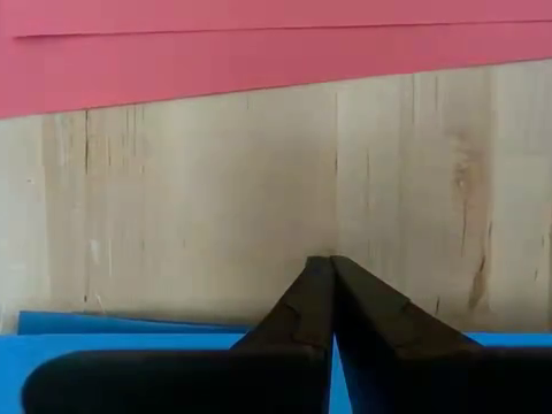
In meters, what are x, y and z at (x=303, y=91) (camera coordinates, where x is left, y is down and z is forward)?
(-0.007, -0.031, 0.101)

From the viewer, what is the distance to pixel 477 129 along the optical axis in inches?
3.85

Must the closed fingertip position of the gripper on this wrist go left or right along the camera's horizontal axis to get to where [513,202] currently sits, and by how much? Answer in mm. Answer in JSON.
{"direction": "right", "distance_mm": 48}

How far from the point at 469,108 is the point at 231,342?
0.302 feet

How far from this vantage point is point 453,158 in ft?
0.33

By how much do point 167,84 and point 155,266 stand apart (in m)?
0.05

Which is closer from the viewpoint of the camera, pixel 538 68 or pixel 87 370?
pixel 87 370

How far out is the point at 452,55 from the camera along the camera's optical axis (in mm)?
97

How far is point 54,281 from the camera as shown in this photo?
0.11 meters

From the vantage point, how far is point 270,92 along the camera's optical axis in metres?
0.10

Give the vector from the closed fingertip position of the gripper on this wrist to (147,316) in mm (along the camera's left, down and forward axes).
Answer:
(55, 14, 4)

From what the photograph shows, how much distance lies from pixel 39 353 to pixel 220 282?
5.9 centimetres

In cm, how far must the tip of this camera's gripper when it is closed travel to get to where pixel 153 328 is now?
5.6

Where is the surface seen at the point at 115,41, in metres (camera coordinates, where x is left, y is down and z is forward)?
(0.044, -0.046, 0.106)

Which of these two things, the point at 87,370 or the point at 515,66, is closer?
the point at 87,370

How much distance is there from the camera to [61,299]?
11.4 centimetres

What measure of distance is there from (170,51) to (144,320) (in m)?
0.08

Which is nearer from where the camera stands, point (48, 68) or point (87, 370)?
point (87, 370)

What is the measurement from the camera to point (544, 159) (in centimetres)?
9.7

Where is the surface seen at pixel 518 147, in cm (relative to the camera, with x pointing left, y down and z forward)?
(-6.6, -1.6, 9.7)

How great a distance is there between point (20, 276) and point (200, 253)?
0.06 m

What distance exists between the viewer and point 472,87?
0.10m

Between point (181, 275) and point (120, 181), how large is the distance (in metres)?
0.03

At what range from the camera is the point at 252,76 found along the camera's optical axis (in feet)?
0.34
